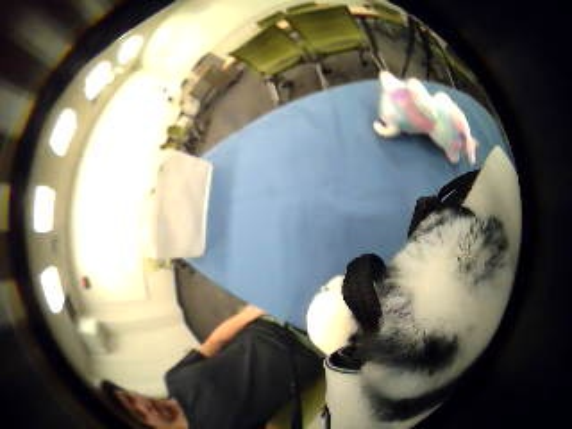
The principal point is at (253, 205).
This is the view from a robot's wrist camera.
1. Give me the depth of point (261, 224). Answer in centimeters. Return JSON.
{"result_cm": 28.2}
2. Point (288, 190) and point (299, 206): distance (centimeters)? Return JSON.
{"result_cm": 3.7}
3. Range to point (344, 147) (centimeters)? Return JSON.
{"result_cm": 18.6}
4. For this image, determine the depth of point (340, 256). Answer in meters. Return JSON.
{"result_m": 0.177}
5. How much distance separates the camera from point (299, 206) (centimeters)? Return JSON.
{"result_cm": 23.1}
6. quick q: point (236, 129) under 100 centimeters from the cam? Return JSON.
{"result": false}
